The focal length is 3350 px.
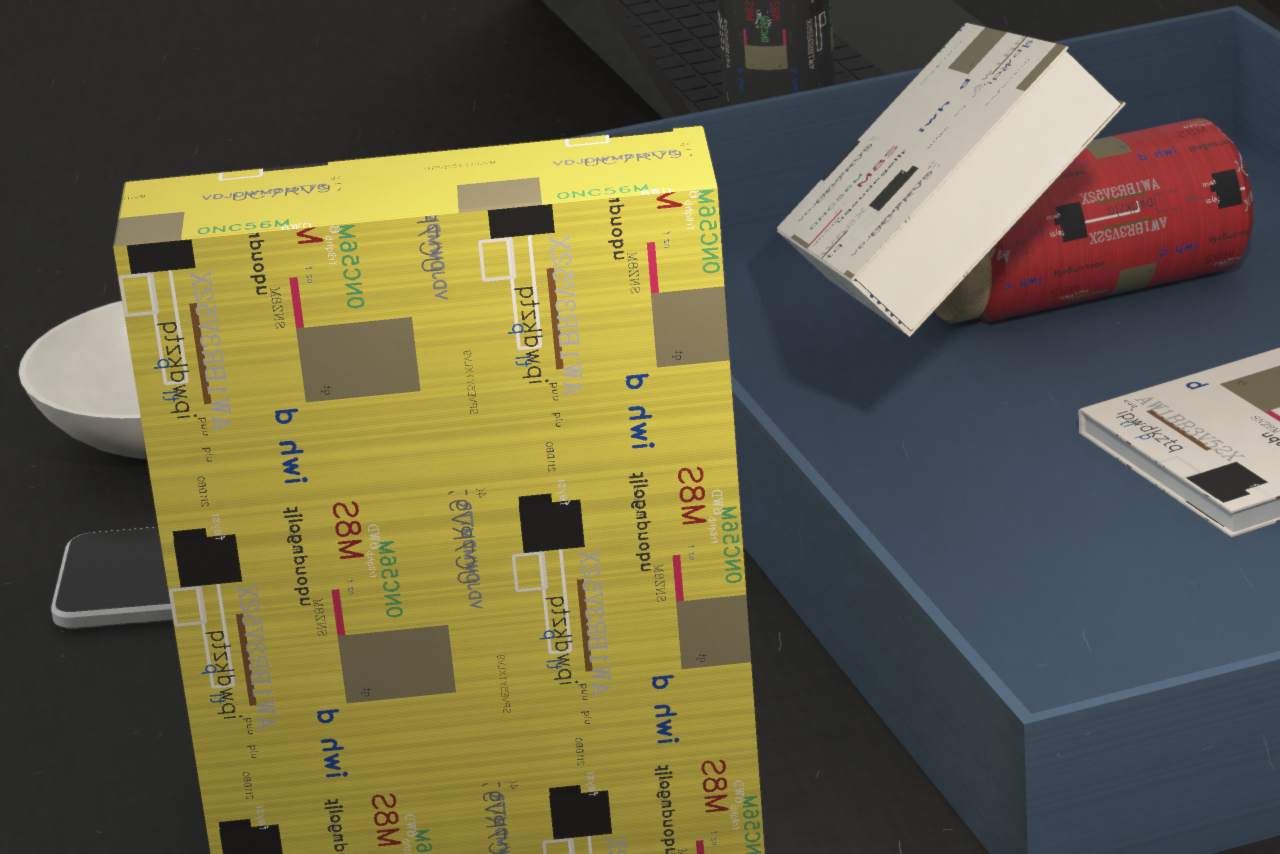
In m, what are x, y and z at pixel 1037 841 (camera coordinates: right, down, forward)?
(0.141, 0.147, 1.187)

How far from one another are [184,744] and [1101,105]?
0.467 m

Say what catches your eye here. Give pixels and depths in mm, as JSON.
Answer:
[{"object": "jar", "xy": [1118, 224], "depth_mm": 1592}]

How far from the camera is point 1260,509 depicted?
1.420 m

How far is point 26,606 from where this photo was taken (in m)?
1.448

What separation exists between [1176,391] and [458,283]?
0.553m

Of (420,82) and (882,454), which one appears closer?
(882,454)

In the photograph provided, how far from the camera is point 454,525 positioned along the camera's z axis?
1.087 metres

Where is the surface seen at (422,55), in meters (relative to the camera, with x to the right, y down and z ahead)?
(-0.131, -0.224, 2.023)

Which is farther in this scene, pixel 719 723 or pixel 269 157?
pixel 269 157

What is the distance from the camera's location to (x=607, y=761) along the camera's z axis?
113.1cm

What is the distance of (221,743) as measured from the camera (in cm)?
111.7

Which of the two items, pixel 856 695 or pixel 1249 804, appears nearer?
pixel 1249 804

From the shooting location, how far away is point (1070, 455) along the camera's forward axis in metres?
1.493

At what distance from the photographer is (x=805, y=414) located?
5.082 ft

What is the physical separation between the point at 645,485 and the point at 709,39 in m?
0.922

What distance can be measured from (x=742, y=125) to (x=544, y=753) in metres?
0.642

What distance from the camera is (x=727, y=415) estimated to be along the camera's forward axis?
1076mm
